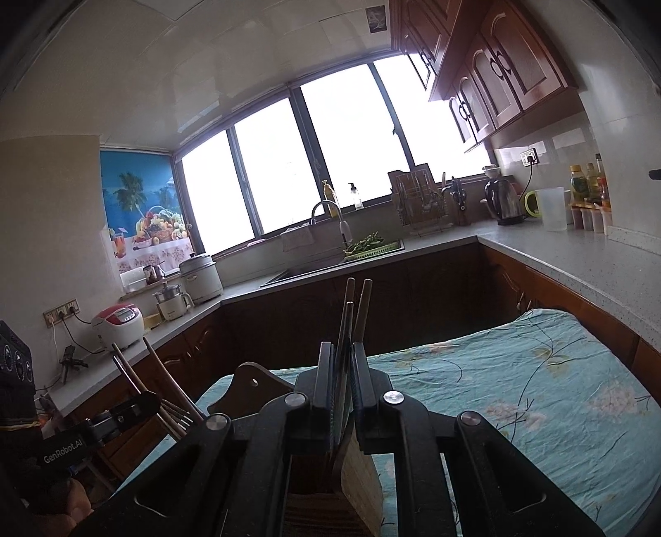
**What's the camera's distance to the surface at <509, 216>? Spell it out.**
One hundred centimetres

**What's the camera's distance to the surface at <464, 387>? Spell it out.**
Thirty-one centimetres

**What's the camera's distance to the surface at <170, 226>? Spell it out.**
One hundred eighty-five centimetres

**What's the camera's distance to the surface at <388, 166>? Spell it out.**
One hundred sixty-nine centimetres

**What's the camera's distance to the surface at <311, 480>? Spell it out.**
Thirteen centimetres

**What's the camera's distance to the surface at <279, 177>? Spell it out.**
One hundred eighty-nine centimetres

